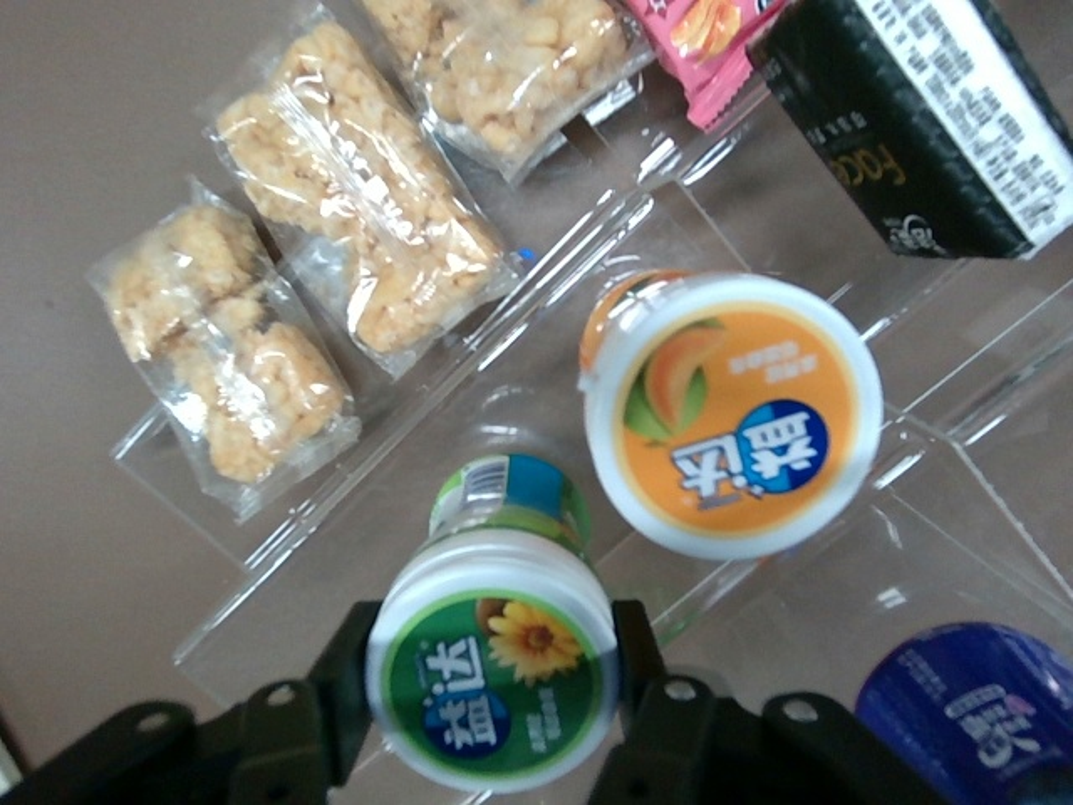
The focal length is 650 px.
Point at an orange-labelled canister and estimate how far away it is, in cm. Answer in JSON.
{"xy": [738, 411], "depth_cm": 12.0}
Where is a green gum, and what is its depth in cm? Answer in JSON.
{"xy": [488, 680], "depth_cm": 12.9}
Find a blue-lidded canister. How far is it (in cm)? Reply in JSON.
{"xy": [973, 723], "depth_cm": 12.7}
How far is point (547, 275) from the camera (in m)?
0.274
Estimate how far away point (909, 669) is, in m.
0.147
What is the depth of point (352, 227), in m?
0.237
